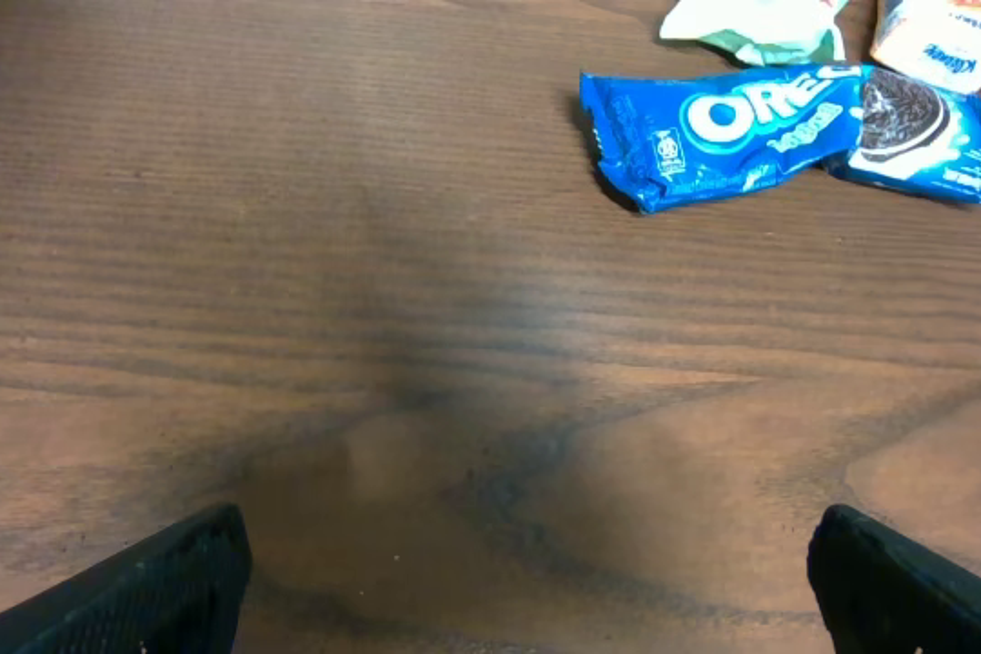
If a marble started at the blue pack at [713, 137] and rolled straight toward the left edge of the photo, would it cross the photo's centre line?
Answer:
yes
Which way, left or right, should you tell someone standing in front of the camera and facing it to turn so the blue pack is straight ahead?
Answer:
left
